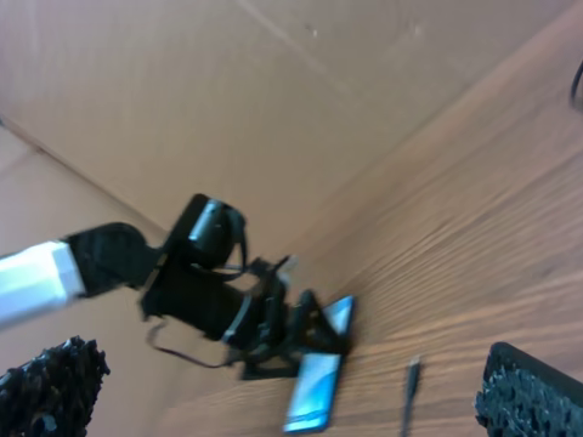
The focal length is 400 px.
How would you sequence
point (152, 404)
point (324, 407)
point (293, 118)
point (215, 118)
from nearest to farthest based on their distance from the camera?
point (324, 407), point (293, 118), point (215, 118), point (152, 404)

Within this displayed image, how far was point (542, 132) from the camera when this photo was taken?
0.366m

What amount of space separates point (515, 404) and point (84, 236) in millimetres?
361

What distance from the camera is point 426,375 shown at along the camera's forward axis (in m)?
0.318

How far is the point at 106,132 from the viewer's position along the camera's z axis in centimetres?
90.2

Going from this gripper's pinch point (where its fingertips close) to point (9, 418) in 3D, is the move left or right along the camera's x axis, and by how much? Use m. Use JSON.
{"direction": "left", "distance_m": 0.048}

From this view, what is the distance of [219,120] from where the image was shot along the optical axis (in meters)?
0.765

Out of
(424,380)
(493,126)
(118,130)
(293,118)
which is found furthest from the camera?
(118,130)

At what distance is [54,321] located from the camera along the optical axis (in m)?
0.934

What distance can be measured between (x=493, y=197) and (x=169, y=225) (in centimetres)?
87.0

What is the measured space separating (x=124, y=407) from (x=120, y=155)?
1.968 ft

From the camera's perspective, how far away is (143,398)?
970mm

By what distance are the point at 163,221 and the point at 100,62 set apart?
1.424ft

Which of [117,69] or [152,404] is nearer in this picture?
[117,69]

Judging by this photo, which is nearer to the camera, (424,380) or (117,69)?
(424,380)

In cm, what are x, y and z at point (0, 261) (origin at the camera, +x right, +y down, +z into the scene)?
(-25.0, 3.7, 33.7)

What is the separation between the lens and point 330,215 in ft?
2.421

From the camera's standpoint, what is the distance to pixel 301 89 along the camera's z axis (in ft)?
2.158

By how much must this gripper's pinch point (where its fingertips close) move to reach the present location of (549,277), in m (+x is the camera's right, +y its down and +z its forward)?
(0.181, 0.007, 0.178)

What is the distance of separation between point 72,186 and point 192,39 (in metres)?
0.612

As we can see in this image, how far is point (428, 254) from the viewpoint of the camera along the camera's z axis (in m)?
0.412

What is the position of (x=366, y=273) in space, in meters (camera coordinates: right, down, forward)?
(0.095, 0.070, 0.499)

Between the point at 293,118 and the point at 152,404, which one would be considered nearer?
the point at 293,118

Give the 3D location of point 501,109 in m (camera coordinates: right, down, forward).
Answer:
(0.242, -0.125, 0.449)

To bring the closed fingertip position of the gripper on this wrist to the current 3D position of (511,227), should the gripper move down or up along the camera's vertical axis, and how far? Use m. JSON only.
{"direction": "up", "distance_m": 0.027}

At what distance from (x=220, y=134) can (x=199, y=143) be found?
64mm

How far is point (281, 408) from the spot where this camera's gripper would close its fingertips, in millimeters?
440
